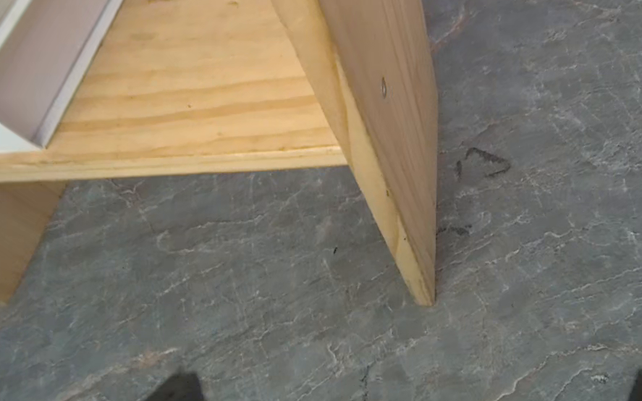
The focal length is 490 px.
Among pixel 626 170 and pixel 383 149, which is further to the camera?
pixel 626 170

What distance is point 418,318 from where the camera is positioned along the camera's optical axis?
384mm

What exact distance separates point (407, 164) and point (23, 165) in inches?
7.62

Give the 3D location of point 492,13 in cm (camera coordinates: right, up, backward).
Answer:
(19.0, 19.4, -49.5)

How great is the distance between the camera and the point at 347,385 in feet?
1.253

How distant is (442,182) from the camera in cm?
42.6

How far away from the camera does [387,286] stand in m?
0.403

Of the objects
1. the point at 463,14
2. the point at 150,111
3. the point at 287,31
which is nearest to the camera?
the point at 287,31

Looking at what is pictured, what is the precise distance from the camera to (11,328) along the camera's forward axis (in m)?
0.501

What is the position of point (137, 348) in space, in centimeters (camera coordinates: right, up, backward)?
(-14.1, -10.7, -45.1)

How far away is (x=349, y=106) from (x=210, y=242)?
31.7 centimetres

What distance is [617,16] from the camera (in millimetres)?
442

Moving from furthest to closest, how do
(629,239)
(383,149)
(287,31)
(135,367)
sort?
1. (135,367)
2. (629,239)
3. (383,149)
4. (287,31)

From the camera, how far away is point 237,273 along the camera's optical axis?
1.484 feet

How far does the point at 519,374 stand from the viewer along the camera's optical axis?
344 millimetres

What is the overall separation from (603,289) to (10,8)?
398mm

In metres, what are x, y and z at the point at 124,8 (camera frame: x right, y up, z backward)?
(-0.116, 0.111, -0.310)

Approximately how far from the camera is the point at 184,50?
10.81 inches

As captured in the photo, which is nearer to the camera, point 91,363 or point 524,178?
point 524,178

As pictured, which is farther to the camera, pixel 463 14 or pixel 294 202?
pixel 463 14

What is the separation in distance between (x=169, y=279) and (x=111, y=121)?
23.0 cm

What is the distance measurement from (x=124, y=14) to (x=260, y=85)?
11.9cm

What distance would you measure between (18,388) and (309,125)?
1.237 ft
